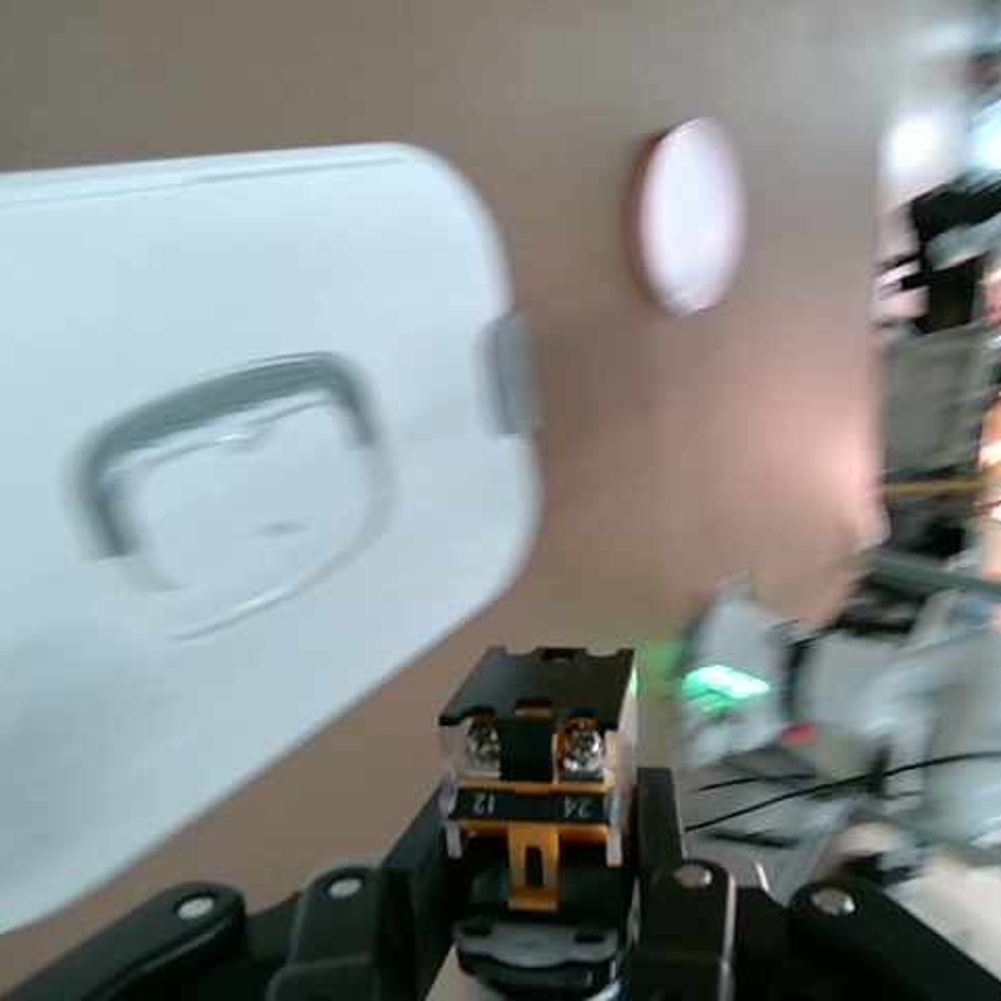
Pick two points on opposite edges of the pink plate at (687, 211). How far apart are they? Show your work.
Physical size ≈ 19.0 cm
Opposite edges: (686, 121), (686, 313)
Apparent size = 313 − 121 = 192 px
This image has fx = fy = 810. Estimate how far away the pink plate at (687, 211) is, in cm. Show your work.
Depth = focal length × physical size ÷ apparent size = 810 × 19.0 ÷ 192 = 80.2 cm
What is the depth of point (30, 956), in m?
0.43
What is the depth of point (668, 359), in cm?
87.8
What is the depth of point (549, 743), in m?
0.13
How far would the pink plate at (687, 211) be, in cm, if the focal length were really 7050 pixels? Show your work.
Depth = focal length × physical size ÷ apparent size = 7050 × 19.0 ÷ 192 = 697.7 cm
